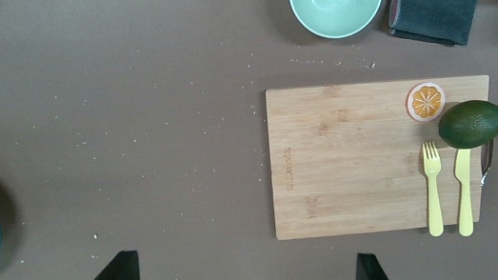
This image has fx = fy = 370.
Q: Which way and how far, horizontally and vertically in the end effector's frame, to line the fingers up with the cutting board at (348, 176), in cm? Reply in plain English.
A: The alignment correction needed for the cutting board at (348, 176) in the gripper's own frame is 12.5 cm right and 6.0 cm down.
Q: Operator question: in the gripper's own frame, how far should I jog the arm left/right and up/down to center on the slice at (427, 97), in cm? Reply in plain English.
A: In the gripper's frame, pointing the fingers straight at the slice at (427, 97) calls for a shift of 23.5 cm right and 6.1 cm up.
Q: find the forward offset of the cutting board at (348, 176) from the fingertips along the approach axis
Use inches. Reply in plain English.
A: Ignoring sideways offset, the cutting board at (348, 176) is ahead of the fingertips along the gripper's pointing direction by 15.4 in.
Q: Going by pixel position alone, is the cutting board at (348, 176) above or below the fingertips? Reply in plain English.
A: The cutting board at (348, 176) appears above the fingertips in the picture.
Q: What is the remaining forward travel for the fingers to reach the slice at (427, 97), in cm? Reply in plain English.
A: The along-axis distance from the fingertips to the slice at (427, 97) works out to 37.9 cm.
